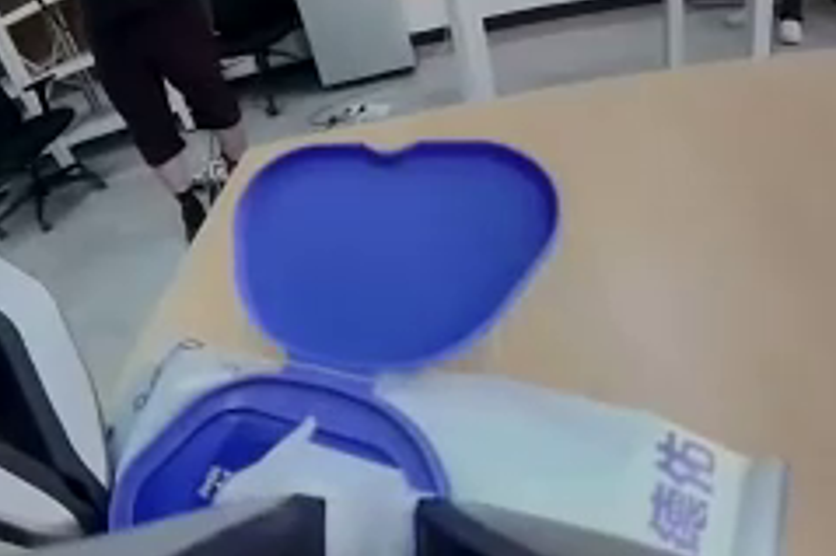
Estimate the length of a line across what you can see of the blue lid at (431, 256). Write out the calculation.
Real span ≈ 9.7 cm
Endpoints: (235, 262), (543, 253)
Span in pixels = √((543 − 235)² + (262 − 253)²) = 308 px
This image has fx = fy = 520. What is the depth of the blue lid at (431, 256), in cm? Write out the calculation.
Depth = focal length × real span ÷ span in pixels = 520 × 9.7 ÷ 308 = 16.4 cm
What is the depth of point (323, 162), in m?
0.175
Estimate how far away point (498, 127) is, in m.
0.322
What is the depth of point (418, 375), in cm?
13.9
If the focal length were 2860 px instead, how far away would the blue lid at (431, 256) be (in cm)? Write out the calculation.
Depth = focal length × real span ÷ span in pixels = 2860 × 9.7 ÷ 308 = 90.1 cm
